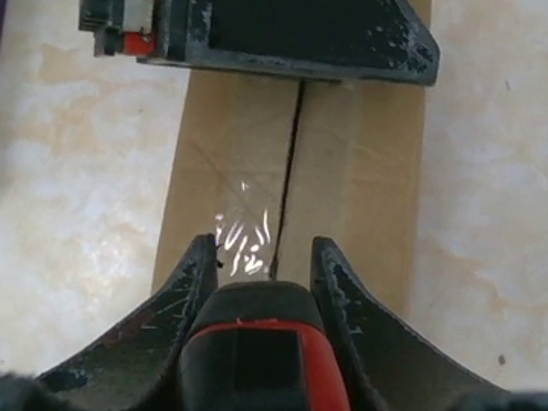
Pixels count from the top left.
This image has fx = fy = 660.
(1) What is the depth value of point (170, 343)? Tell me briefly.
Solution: 8.8 cm, roughly.
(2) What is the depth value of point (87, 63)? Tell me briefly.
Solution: 42.3 cm, roughly.
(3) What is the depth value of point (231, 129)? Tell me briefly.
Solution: 25.8 cm, roughly.
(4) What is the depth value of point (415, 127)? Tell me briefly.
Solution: 24.6 cm, roughly.
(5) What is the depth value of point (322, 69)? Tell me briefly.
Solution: 17.8 cm, roughly.
